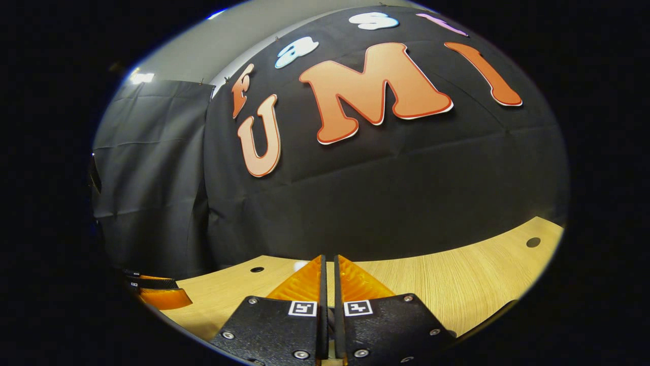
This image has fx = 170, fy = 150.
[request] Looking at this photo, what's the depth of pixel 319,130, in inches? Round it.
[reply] 17 inches from the camera.
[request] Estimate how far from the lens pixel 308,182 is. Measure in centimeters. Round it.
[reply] Around 47 centimeters.
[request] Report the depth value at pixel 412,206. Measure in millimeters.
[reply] Looks like 339 millimeters.
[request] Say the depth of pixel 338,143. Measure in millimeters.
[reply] Its depth is about 404 millimeters.
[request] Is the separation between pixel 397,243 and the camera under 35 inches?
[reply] yes
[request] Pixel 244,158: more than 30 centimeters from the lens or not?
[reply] yes
